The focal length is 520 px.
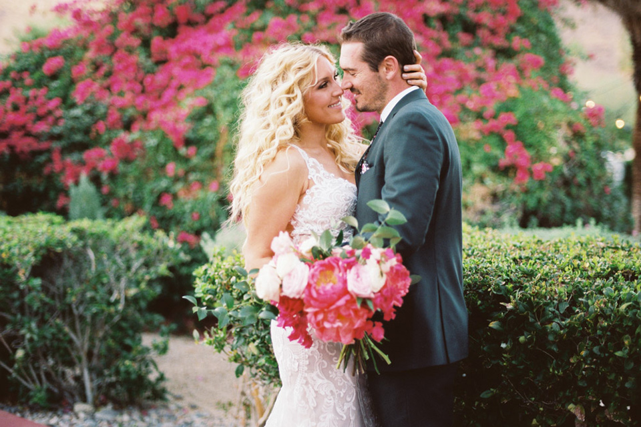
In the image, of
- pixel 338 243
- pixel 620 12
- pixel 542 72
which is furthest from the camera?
pixel 542 72

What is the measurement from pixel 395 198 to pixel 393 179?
0.28 ft

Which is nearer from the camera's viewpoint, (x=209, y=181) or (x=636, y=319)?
(x=636, y=319)

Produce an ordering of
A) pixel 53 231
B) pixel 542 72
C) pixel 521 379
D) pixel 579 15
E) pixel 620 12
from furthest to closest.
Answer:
pixel 579 15, pixel 542 72, pixel 620 12, pixel 53 231, pixel 521 379

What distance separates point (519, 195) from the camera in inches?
275

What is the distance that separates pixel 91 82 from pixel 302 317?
7617 millimetres

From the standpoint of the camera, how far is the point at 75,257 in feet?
15.3

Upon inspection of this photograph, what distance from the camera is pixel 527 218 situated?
7.54 metres

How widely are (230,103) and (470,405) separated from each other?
5344mm

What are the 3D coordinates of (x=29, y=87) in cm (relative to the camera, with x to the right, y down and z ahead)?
(-475, -205, 848)

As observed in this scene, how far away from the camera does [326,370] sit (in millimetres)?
2352

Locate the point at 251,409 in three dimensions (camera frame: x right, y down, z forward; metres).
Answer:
(-0.52, 1.48, 3.91)

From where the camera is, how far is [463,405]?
259cm

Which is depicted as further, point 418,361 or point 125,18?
point 125,18

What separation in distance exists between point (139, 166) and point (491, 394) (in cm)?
668

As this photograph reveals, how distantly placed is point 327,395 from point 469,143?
17.4 ft

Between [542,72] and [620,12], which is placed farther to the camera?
[542,72]

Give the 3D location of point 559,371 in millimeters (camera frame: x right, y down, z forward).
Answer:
(978, 650, 2131)

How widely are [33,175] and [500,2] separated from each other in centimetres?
785

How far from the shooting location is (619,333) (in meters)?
2.07

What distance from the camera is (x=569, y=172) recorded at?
7.66 metres

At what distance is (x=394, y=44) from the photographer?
7.81ft

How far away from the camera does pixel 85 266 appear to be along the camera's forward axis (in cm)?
470
